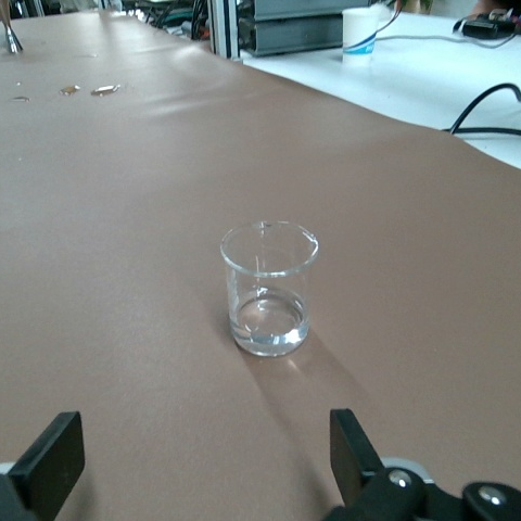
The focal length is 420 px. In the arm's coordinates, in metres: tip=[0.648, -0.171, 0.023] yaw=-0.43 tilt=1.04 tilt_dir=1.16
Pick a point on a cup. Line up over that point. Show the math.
Cup: at (268, 288)
Where the gripper would land: (214, 458)
Error right in the picture ≈ 0.028 m
Error up in the picture ≈ 0.072 m
Picture right, in the arm's axes = (cos(yaw), sin(yaw)) = (cos(-0.43), sin(-0.43)) = (0.909, -0.417)
Picture up, in the arm's axes = (-sin(yaw), cos(yaw)) = (0.417, 0.909)
Move = error right * picture right + error up * picture up = 0.028 * (0.909, -0.417) + 0.072 * (0.417, 0.909) = (0.055, 0.054) m
New position = tip + move = (0.648, -0.171) + (0.055, 0.054) = (0.703, -0.117) m
Length of the move = sqrt(0.055^2 + 0.054^2) = 0.077 m
Lined up to begin with (within 0.02 m)? 0.077 >= 0.02, so no
